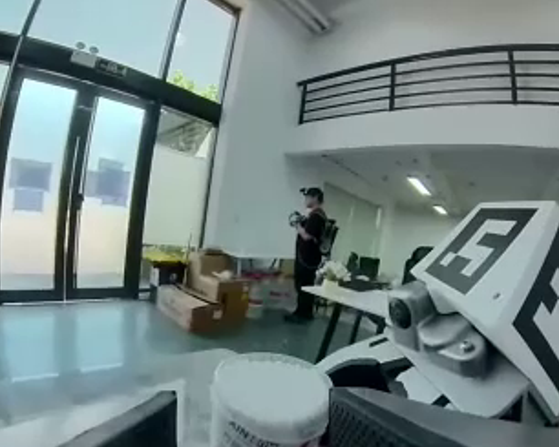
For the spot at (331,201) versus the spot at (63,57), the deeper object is the spot at (331,201).
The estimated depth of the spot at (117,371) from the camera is 1.50 m.
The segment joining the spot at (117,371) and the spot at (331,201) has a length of 4.89 m.
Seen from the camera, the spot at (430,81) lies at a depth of 3.14 m.
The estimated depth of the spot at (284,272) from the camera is 3.65 m.
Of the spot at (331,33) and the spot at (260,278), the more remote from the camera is the spot at (331,33).
